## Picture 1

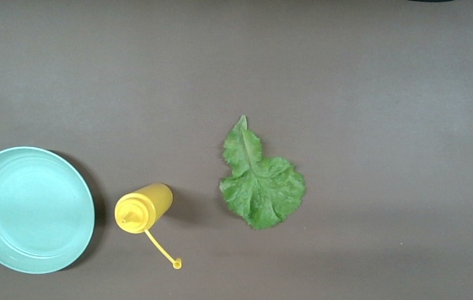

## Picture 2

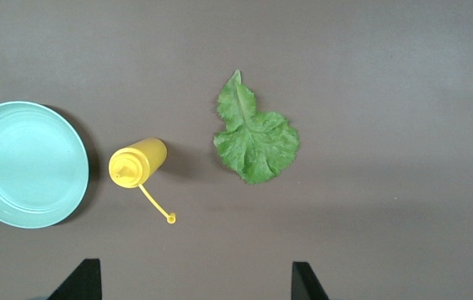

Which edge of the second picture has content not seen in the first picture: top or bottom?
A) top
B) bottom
B
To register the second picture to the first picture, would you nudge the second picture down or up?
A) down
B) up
A
